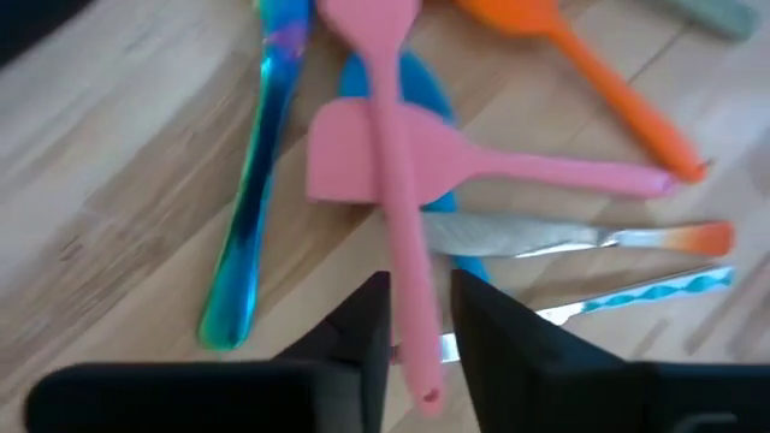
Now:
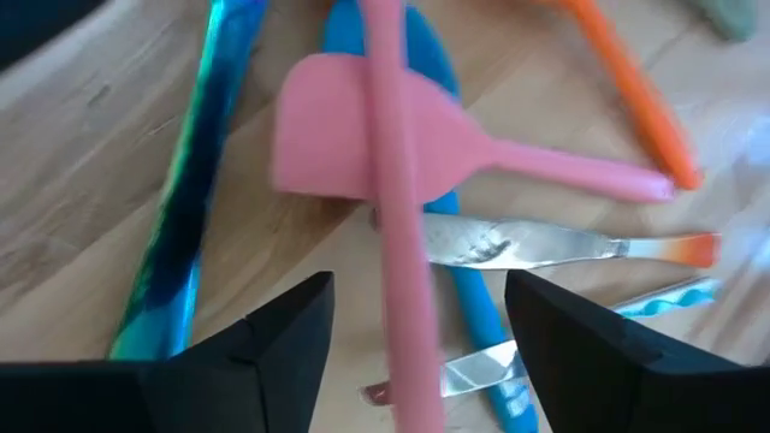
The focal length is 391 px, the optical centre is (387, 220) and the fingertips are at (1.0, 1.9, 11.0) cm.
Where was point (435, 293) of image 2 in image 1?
[435, 277]
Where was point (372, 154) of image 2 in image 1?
[379, 171]
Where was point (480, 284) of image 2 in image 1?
[480, 268]
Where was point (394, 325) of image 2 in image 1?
[401, 303]
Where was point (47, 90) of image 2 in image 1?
[159, 138]
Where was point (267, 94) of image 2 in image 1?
[304, 127]
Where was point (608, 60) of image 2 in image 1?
[589, 76]
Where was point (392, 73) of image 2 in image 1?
[390, 110]
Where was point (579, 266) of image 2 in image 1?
[581, 254]
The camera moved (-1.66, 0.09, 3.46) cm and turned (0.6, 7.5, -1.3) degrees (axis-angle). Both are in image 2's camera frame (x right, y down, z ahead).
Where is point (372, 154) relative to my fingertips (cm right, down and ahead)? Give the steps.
In image 1: (379, 171)
Lens distortion: small
Corrected for the turn = (379, 171) rotated by (-0.6, -7.5, 1.3) degrees = (328, 174)
Parallax in x = 328 - 372 = -44 px
Pixels from centre = 328 - 387 = -59 px
Depth = (focal length × move right - pixels from centre × move ahead) / parallax = (391 × (-1.66) - (-59) × 3.46) / (-44) = (-649.06 - (-204.14)) / (-44) = -444.92 / (-44) = 10.1 cm
Right of the camera = (x - centre x) × depth / focal length = (372 - 387) × 10.1 / 391 = -0.4 cm
Down from the camera = (y - centre y) × depth / focal length = (154 - 220) × 10.1 / 391 = -1.7 cm
From the fingertips = (right, down, depth) - fingertips = (-0.4, -1.7, 10.1) - (1.0, 1.9, 11.0) = (-1.4, -3.6, -0.9) cm
Would the fingertips close on that exact spot? no
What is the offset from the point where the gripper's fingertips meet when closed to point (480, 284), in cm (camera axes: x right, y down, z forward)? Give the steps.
In image 1: (480, 268)
Lens distortion: small
Corrected for the turn = (480, 268) rotated by (-0.6, -7.5, 1.3) degrees = (426, 273)
Parallax in x = 426 - 480 = -54 px
Pixels from centre = 426 - 387 = 39 px
Depth = (focal length × move right - pixels from centre × move ahead) / parallax = (391 × (-1.66) - 39 × 3.46) / (-54) = (-649.06 - 134.94) / (-54) = -784 / (-54) = 14.5 cm
Right of the camera = (x - centre x) × depth / focal length = (480 - 387) × 14.5 / 391 = 3.4 cm
Down from the camera = (y - centre y) × depth / focal length = (284 - 220) × 14.5 / 391 = 2.4 cm
From the fingertips = (right, down, depth) - fingertips = (3.4, 2.4, 14.5) - (1.0, 1.9, 11.0) = (2.4, 0.5, 3.5) cm
Would the fingertips close on that exact spot? no
